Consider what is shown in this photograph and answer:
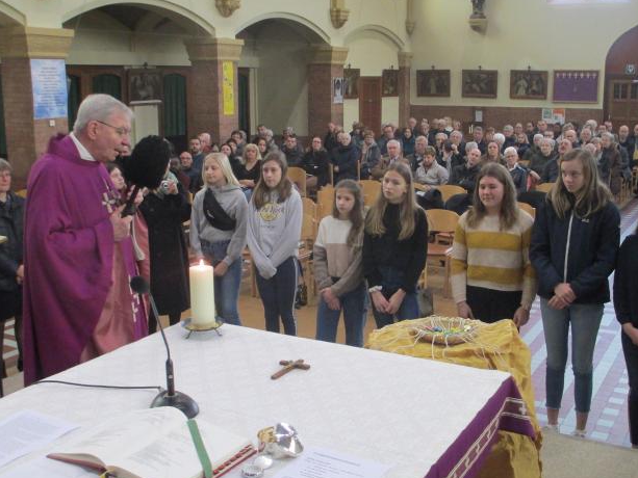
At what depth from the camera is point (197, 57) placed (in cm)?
1314

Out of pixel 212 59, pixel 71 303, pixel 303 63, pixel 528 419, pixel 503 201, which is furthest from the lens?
pixel 303 63

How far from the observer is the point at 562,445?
385cm

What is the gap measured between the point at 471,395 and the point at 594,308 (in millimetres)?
2163

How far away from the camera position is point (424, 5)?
19910 millimetres

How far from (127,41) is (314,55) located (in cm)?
426

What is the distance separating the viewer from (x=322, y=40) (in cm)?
1629

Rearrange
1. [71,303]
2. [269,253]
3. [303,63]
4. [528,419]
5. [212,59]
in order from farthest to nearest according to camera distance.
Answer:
1. [303,63]
2. [212,59]
3. [269,253]
4. [71,303]
5. [528,419]

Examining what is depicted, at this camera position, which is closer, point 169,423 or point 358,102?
point 169,423

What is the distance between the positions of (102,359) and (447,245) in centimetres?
559

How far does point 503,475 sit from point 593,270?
1.69 m

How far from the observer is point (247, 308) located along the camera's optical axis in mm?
7161

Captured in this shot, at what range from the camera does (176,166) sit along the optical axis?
1015 centimetres

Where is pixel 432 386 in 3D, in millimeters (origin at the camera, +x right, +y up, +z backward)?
(335, -434, -2198)

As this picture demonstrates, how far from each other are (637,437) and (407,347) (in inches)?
69.3

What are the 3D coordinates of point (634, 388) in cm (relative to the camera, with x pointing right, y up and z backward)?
(162, -77, -380)

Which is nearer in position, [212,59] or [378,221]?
[378,221]

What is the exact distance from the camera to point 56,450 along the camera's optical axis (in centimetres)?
181

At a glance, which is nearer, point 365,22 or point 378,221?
point 378,221

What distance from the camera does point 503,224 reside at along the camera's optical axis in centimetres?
424

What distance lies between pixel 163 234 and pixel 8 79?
232 inches

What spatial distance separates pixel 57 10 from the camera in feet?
32.6

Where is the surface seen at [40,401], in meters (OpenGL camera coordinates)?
(-0.79, -0.46, -2.15)
